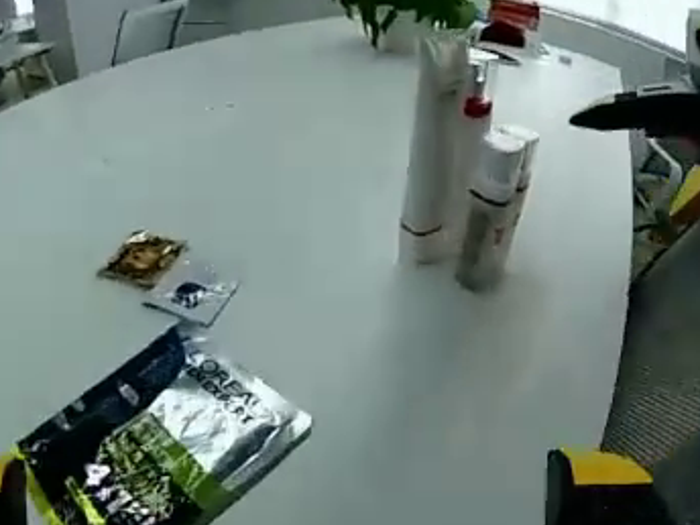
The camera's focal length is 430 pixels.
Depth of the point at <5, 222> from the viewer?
I'd estimate 14.8 inches.
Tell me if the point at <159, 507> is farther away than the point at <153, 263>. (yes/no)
No
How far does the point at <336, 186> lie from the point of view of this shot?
The point at <336, 186> sits about 17.8 inches away.
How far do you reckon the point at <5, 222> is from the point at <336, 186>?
About 15.3 inches, straight-line.
